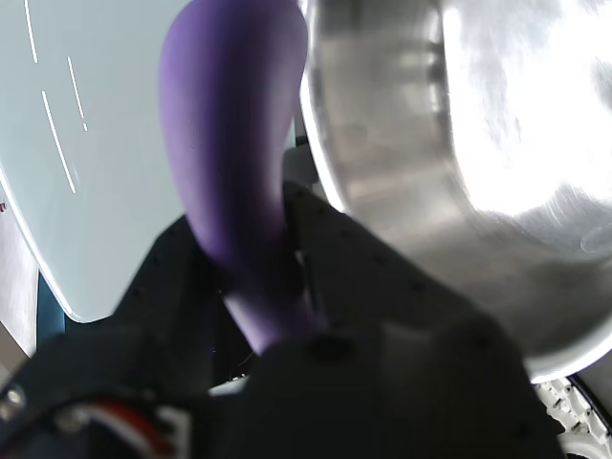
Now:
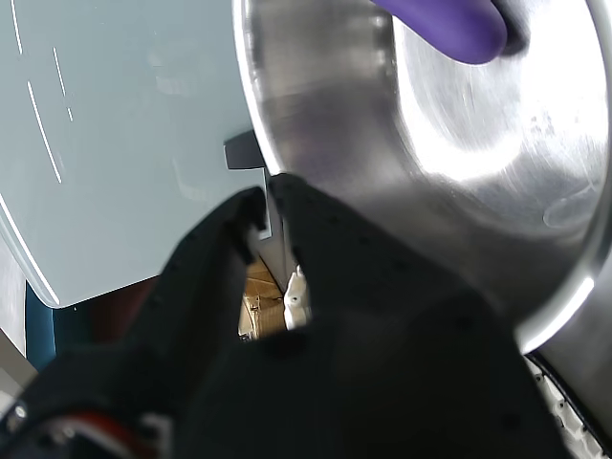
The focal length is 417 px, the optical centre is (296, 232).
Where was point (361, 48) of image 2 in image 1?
[414, 84]
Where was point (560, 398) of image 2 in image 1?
[587, 407]
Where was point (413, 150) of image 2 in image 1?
[461, 179]
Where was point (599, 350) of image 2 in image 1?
out of view
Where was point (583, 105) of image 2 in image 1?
out of view
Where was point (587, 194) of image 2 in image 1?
out of view
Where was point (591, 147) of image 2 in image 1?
out of view
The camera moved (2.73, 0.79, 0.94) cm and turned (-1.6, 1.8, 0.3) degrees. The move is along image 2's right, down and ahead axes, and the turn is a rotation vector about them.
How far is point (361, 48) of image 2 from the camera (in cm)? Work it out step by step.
Match in image 1: (414, 84)
Lens distortion: too large to triangulate
Estimated depth ≈ 22.4 cm
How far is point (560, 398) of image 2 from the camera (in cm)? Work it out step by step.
Match in image 1: (587, 407)
Lens distortion: too large to triangulate
Estimated depth ≈ 18.8 cm
